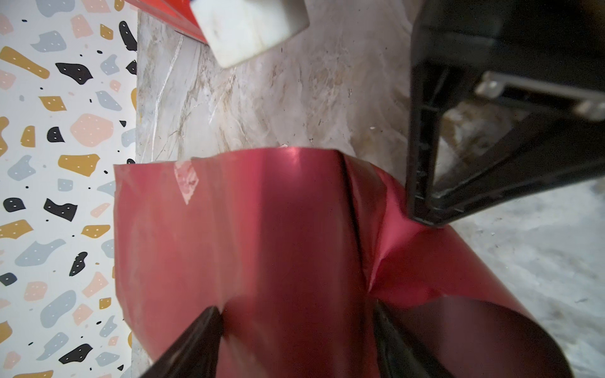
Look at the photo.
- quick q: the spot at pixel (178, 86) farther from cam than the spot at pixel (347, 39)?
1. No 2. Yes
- 2
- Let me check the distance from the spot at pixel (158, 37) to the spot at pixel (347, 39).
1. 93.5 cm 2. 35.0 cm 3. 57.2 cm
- 2
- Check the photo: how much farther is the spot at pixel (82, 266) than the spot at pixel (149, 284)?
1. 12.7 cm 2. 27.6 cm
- 2
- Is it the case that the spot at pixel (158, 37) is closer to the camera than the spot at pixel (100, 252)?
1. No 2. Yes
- 2
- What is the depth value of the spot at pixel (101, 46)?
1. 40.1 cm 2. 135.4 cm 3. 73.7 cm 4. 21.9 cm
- 1
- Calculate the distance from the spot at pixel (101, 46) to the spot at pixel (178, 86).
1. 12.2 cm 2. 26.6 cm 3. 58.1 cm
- 2
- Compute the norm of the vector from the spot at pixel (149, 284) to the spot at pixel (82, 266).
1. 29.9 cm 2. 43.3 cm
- 2
